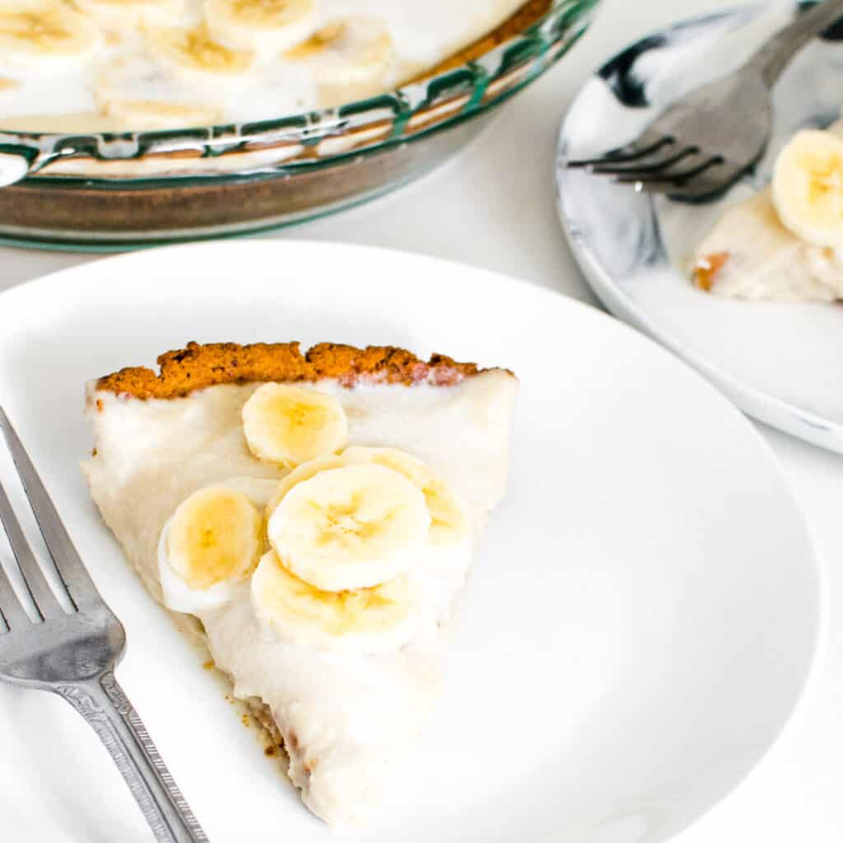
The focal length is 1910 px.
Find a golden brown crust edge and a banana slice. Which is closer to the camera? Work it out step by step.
Golden brown crust edge: pixel (281, 370), depth ≈ 41.8 cm
Banana slice: pixel (332, 611), depth ≈ 36.3 cm
Depths: 36.3 < 41.8
Closer to the camera: banana slice
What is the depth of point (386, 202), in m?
0.528
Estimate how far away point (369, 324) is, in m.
0.454
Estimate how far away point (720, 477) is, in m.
0.424
